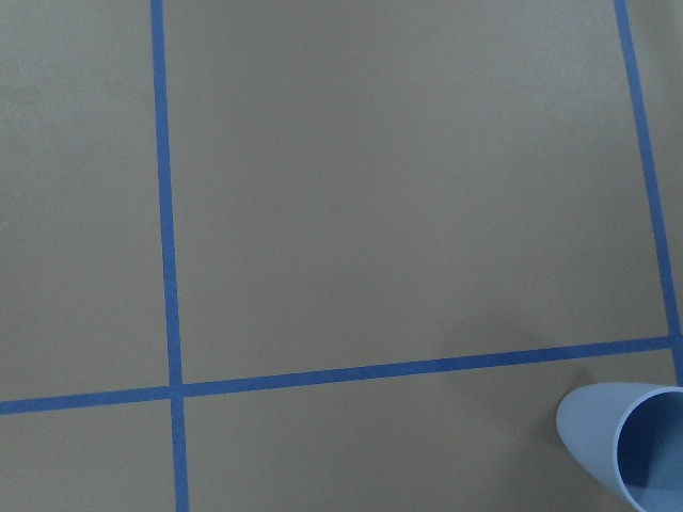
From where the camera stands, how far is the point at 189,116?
41.0cm

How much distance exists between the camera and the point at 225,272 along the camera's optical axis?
39.8 cm

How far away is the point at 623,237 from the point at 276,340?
0.294 m

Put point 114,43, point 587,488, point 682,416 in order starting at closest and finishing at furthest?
1. point 682,416
2. point 587,488
3. point 114,43

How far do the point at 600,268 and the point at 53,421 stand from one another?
0.449m

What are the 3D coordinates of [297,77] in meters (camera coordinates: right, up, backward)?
(-0.037, 0.152, -0.416)

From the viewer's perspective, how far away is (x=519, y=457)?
0.386 meters

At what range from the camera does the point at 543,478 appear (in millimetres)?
385

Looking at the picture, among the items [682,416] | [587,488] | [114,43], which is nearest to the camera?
[682,416]

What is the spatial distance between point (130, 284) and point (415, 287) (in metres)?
0.227

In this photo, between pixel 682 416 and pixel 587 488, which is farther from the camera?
pixel 587 488

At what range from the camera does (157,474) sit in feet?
1.247

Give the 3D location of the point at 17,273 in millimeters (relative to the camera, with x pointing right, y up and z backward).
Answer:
(-259, -12, -395)

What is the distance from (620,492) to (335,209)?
0.269m

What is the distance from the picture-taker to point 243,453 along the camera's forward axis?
0.383 meters

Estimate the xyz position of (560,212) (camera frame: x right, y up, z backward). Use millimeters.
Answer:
(179, 38, -407)

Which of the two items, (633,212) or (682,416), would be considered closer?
(682,416)

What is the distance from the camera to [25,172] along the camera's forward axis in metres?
0.403

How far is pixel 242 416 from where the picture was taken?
1.267 feet

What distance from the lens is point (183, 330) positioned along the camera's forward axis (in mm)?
392

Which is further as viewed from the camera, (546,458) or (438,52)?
(438,52)

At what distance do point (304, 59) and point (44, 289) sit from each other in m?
0.282

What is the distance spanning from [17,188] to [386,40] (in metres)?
0.328
